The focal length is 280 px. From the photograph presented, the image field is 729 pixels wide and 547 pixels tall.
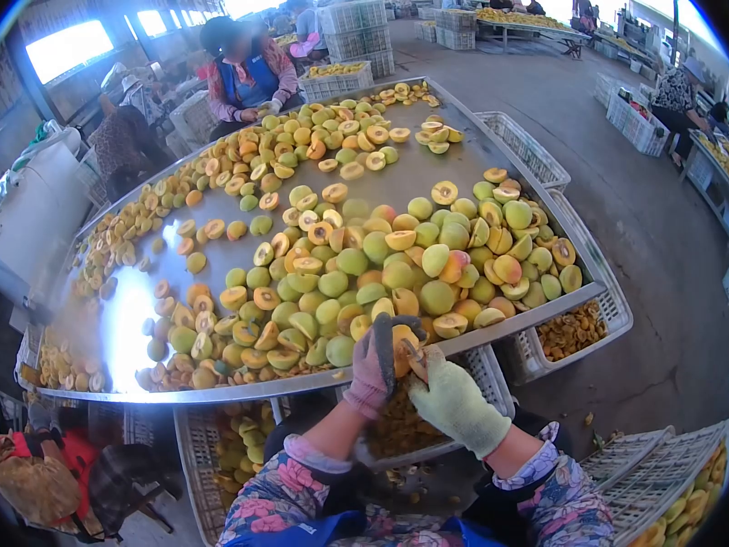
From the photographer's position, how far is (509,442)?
0.245 meters

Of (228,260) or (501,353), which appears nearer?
(228,260)

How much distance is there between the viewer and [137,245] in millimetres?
812

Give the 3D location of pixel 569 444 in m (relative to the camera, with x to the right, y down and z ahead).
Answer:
(0.653, 0.541, 0.574)

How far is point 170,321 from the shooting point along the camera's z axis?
1.929 feet

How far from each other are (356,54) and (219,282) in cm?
230.0

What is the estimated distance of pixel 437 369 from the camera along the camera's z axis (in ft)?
1.044

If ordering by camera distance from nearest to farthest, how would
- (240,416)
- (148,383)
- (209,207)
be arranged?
1. (148,383)
2. (240,416)
3. (209,207)

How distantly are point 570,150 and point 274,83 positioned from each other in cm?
170.6

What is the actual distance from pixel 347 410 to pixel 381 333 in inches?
4.16

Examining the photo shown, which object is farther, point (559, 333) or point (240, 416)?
point (240, 416)

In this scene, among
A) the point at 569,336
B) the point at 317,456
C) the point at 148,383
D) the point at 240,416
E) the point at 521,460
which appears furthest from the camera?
the point at 240,416

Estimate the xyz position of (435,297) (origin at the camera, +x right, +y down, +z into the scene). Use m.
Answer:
(0.119, 0.040, 0.458)

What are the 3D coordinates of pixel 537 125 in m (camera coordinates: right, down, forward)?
(1.179, -0.995, 1.428)

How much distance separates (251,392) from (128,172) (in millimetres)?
1847

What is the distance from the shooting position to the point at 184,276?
2.374ft

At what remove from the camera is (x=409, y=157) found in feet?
2.439

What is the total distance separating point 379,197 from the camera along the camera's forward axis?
661 mm

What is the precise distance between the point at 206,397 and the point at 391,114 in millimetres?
1009

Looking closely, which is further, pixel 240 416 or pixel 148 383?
pixel 240 416

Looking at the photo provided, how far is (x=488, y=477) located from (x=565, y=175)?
3.325ft

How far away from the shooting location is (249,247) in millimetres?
690

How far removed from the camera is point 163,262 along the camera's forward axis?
76.1 cm
